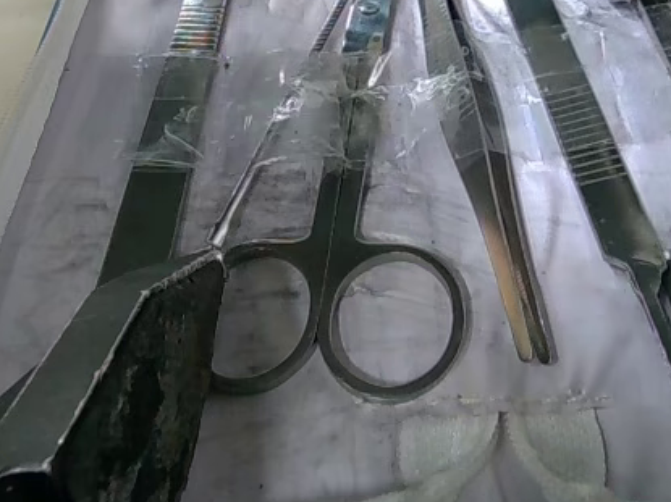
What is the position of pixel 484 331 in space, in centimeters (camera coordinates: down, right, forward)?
(1.3, 2.3, 9.9)

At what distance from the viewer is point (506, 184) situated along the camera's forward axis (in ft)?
0.364

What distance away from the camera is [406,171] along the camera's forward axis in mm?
115

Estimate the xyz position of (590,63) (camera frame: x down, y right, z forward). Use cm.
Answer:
(-3.9, 5.2, 12.7)

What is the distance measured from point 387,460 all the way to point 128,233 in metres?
0.056

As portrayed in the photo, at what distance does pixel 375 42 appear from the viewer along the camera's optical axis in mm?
133

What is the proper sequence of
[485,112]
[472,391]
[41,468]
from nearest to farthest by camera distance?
[41,468] < [472,391] < [485,112]

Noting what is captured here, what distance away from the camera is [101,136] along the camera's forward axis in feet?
0.400

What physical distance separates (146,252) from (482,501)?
6.4 cm

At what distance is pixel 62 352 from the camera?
65 millimetres

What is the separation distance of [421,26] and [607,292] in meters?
0.071

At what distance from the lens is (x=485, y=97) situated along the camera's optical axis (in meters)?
0.123

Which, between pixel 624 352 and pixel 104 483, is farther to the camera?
pixel 624 352

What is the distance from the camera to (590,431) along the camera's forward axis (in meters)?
0.087

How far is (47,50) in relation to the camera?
0.131 metres

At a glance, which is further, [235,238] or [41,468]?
[235,238]

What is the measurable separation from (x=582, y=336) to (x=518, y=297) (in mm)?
11

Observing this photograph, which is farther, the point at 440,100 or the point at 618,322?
the point at 440,100

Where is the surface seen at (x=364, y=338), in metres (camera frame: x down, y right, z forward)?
(0.014, 0.005, 0.100)

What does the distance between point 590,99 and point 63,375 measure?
0.104 metres

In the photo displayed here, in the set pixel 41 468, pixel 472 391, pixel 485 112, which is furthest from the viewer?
pixel 485 112

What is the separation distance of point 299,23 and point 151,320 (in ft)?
0.294

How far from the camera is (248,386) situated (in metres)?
0.096
